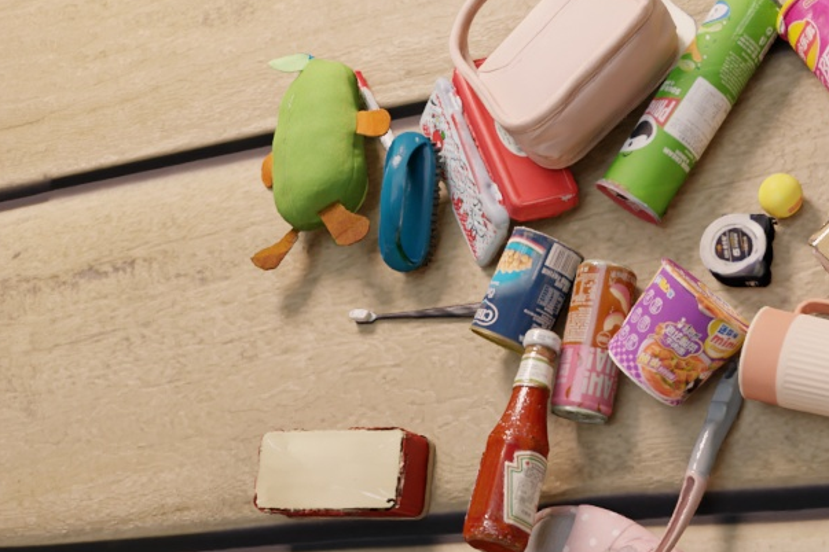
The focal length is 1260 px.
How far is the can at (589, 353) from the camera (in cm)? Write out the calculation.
Edges: (611, 262), (577, 421)
Actual size ≈ 15.2 cm
Apparent size = sqrt((611 - 577)^2 + (421 - 262)^2) = 163 px
Distance from the camera = focal length * actual size / apparent size = 1260 * 15.2 / 163 = 117.5 cm
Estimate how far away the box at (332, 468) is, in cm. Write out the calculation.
Edges: (257, 470), (430, 472)
Actual size ≈ 16.9 cm
Apparent size = sqrt((430 - 257)^2 + (472 - 470)^2) = 173 px
Distance from the camera = focal length * actual size / apparent size = 1260 * 16.9 / 173 = 123.1 cm
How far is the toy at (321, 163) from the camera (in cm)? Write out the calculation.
Edges: (317, 58), (274, 268)
Actual size ≈ 22.9 cm
Apparent size = sqrt((317 - 274)^2 + (268 - 58)^2) = 214 px
Distance from the camera = focal length * actual size / apparent size = 1260 * 22.9 / 214 = 134.8 cm
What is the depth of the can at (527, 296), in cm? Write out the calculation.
Edges: (550, 236), (501, 346)
Actual size ≈ 11.6 cm
Apparent size = sqrt((550 - 501)^2 + (346 - 236)^2) = 120 px
Distance from the camera = focal length * actual size / apparent size = 1260 * 11.6 / 120 = 121.8 cm
